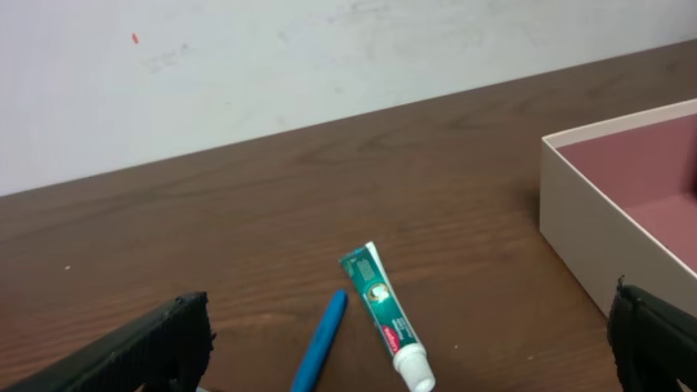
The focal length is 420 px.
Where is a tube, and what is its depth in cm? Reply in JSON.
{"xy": [362, 264], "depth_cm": 33.3}
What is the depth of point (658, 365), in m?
0.075
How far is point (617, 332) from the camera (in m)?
0.090
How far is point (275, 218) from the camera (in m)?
0.433
